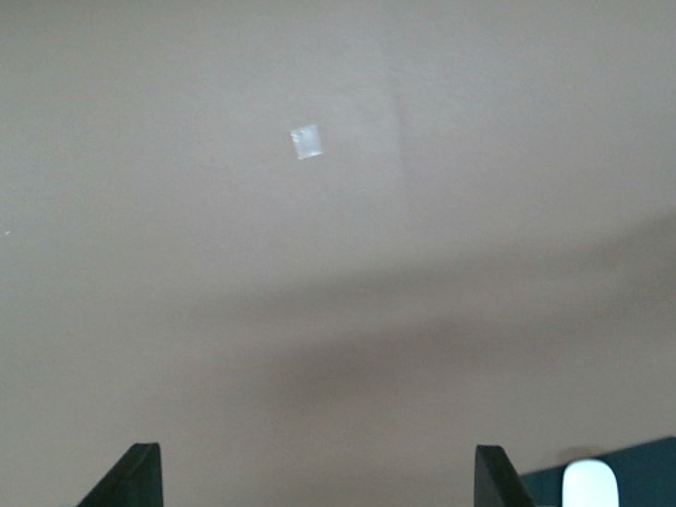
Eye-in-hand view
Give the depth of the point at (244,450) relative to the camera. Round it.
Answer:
59 centimeters
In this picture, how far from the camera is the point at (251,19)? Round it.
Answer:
53 centimeters
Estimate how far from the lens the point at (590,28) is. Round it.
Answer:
51 centimeters
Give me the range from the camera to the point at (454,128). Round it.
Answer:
53 centimeters
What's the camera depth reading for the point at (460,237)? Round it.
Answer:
55 centimeters
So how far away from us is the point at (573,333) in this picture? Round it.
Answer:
55 centimeters
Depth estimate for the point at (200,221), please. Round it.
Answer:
56 centimeters
